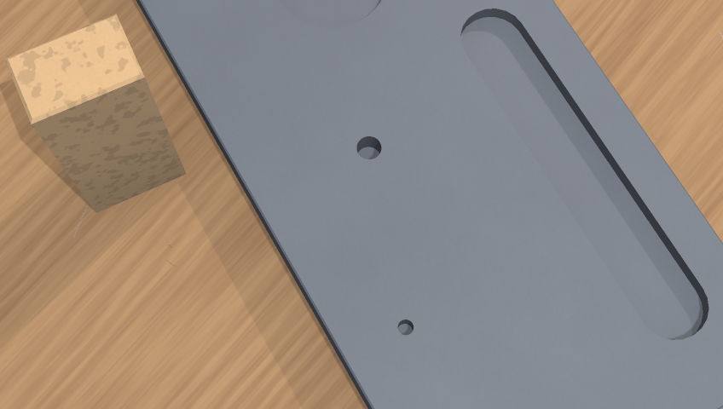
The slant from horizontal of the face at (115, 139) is 90°.
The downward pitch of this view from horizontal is 72°.
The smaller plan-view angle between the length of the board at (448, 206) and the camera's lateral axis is 60°.
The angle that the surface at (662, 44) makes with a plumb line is 90°.
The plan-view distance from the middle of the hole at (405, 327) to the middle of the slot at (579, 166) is 7 centimeters.
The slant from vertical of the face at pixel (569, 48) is 90°.
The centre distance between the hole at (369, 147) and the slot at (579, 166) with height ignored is 6 centimeters.
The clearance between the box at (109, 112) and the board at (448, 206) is 1 centimeter.
